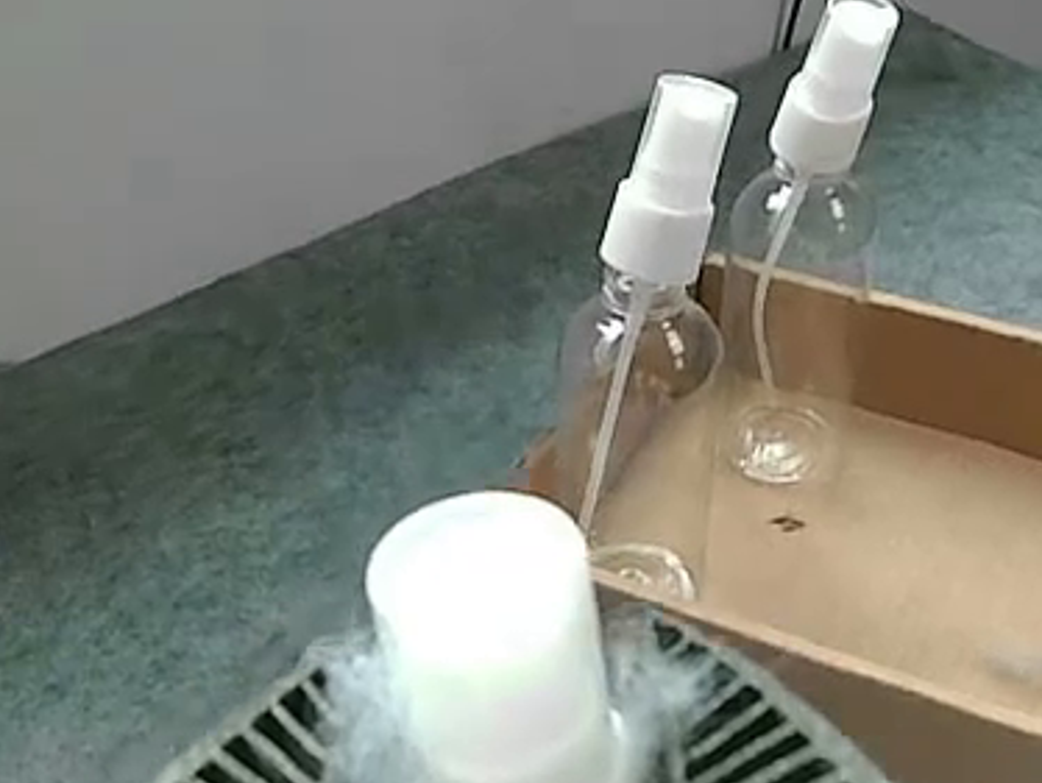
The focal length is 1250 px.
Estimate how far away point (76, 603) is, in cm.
36.9
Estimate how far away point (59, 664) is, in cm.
35.2
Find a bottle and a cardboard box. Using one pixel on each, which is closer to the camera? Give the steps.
Bottle: pixel (642, 349), depth ~ 30.0 cm
Cardboard box: pixel (959, 600), depth ~ 35.8 cm
Compare the depths: 30.0 < 35.8
Answer: bottle
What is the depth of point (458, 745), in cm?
10.4
